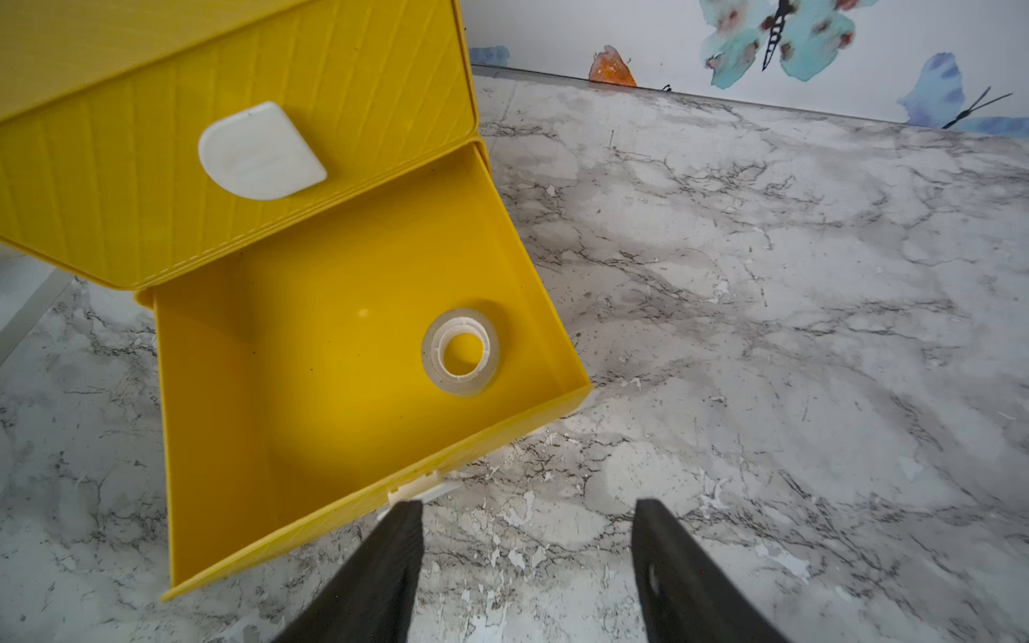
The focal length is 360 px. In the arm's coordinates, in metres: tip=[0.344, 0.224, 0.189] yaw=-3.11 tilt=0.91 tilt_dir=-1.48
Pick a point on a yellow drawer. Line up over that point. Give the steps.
Yellow drawer: pixel (334, 346)
Going straight down, the gripper lands at: (537, 511)
Error right in the picture ≈ -0.125 m
Error up in the picture ≈ 0.089 m
Picture right, in the arm's axes = (cos(yaw), sin(yaw)) = (cos(-3.11), sin(-3.11)) = (-1.000, -0.032)
Picture up, in the arm's axes = (-sin(yaw), cos(yaw)) = (0.032, -1.000)
Move = error right * picture right + error up * picture up = -0.125 * (-1.000, -0.032) + 0.089 * (0.032, -1.000) = (0.128, -0.085) m
Target = tip + move = (0.344, 0.224) + (0.128, -0.085) = (0.472, 0.139) m
Distance to move = sqrt(0.128^2 + (-0.085)^2) = 0.154 m
Lined up before the move (within 0.02 m)? 0.154 >= 0.02, so no
